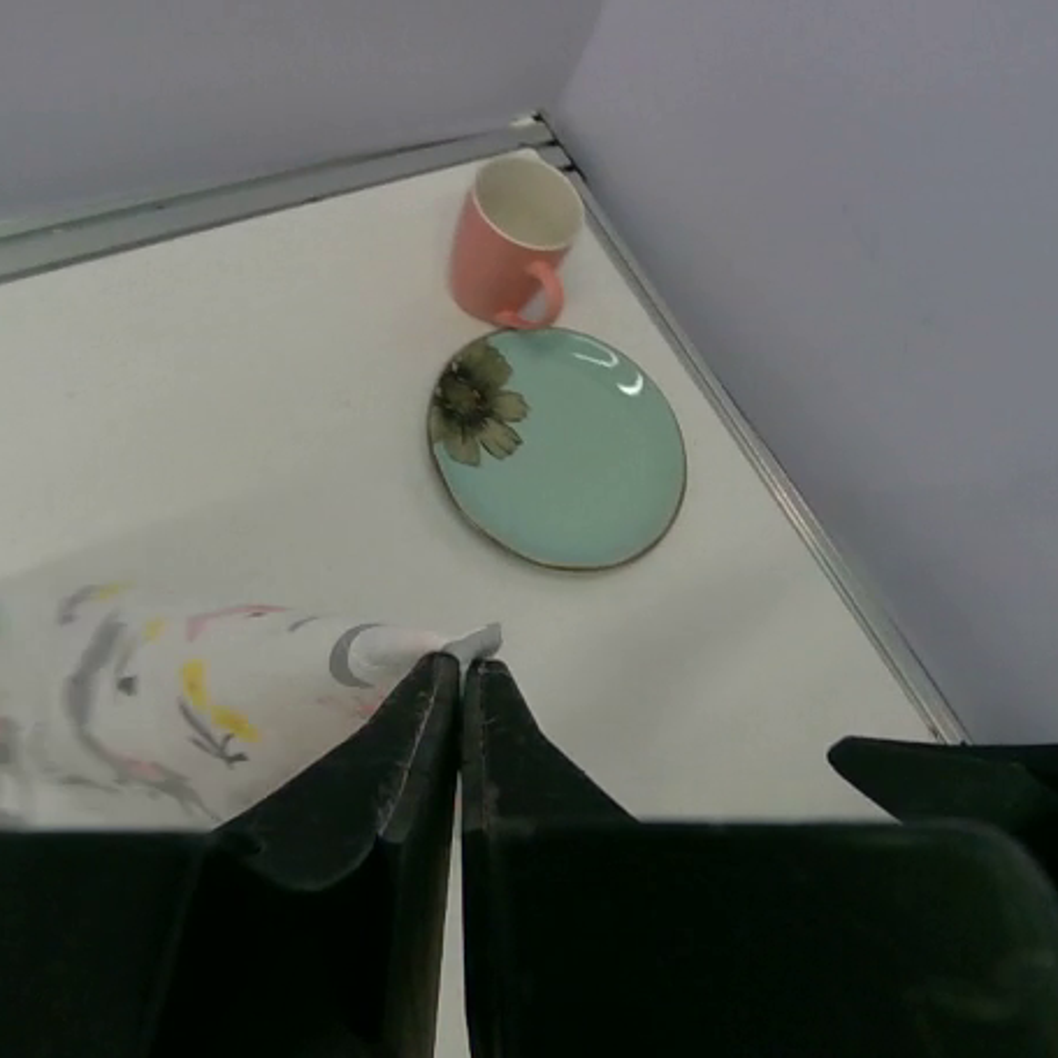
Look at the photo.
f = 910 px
How long is the pink mug at 520,221 from one end to the other? Measure in centimetres.
Answer: 12 centimeters
The pink mug at 520,221 width? Measure in centimetres.
Answer: 8 centimeters
camera to the pink mug at 520,221 distance pls
Measure in centimetres.
Answer: 67 centimeters
